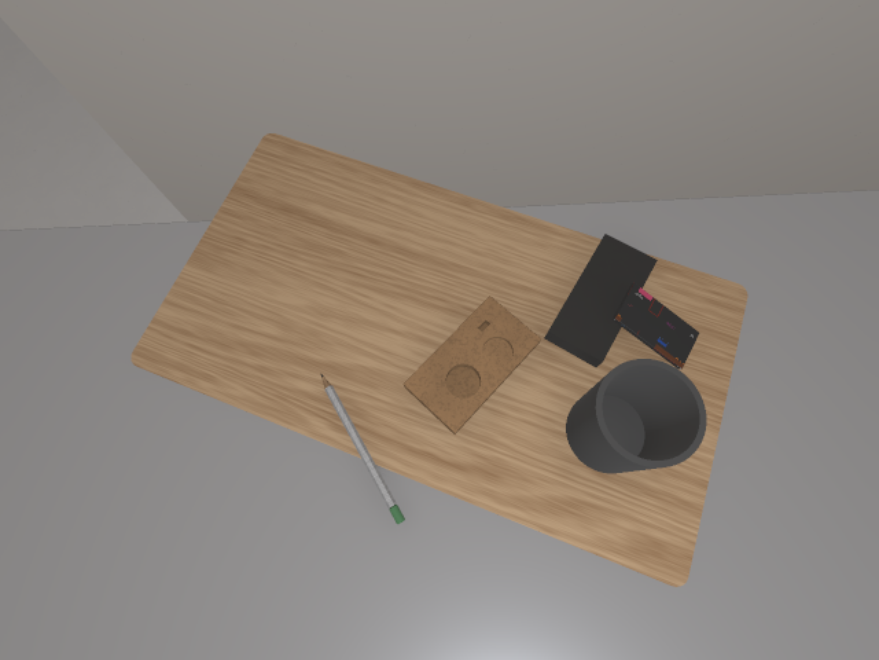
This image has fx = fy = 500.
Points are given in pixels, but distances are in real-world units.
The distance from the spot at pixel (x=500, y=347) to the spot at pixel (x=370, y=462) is 153 mm.
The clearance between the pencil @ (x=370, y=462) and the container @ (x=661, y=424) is 154 mm.
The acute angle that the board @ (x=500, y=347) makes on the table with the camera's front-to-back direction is 46°.
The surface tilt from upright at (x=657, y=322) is 72°.
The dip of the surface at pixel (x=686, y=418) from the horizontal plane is 89°.
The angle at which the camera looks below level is 71°.
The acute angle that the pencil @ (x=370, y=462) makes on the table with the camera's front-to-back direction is 28°.
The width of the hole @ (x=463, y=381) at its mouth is 31 mm.
